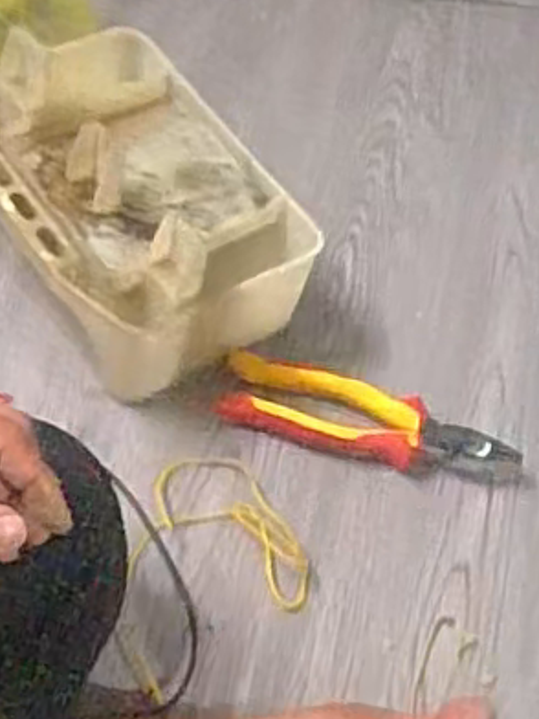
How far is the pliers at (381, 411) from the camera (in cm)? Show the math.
Opposite edges: (225, 370), (522, 461)
True size across the view: about 20.4 cm
Size in the image = sqrt((522 - 225)^2 + (461 - 370)^2) = 311 px
Focal length: about 1060 px
Depth = focal length * true size / size in the image = 1060 * 20.4 / 311 = 69.5 cm
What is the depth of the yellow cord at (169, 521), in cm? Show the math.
Opposite edges: (119, 651), (297, 536)
True size across the view: about 12.6 cm
Size in the image = sqrt((297 - 119)^2 + (651 - 536)^2) = 212 px
Depth = focal length * true size / size in the image = 1060 * 12.6 / 212 = 63.0 cm
